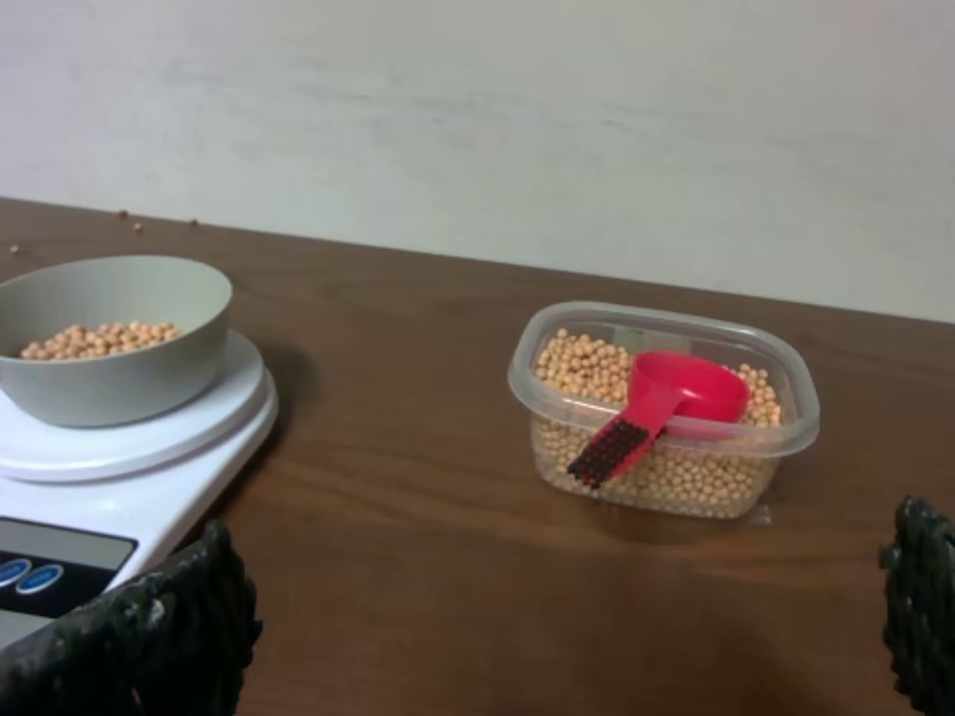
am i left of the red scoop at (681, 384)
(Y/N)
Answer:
Y
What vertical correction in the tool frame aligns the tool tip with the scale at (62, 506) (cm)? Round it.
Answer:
The TCP, moving up or down in the gripper frame to center on the scale at (62, 506), needs to go 11 cm down.
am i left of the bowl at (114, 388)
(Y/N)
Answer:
N
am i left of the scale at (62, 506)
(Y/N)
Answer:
N
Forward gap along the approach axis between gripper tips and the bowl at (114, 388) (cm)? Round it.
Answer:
The bowl at (114, 388) lies ahead of the gripper tips, along the gripper axis, by 19 cm.
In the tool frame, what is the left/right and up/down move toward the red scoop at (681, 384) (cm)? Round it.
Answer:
The sideways and vertical offset from the gripper's axis to the red scoop at (681, 384) is 7 cm to the right and 9 cm down.
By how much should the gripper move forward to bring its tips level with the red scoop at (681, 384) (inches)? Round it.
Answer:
The approach depth from the fingertips to the red scoop at (681, 384) is about 9 in.
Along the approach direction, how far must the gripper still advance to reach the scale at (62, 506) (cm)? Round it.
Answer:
The approach-axis offset between the TCP and the scale at (62, 506) is 16 cm.
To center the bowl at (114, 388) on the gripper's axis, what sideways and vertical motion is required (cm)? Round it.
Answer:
Aligning the claw with the bowl at (114, 388) in the tool frame takes 20 cm to the left and 7 cm down.
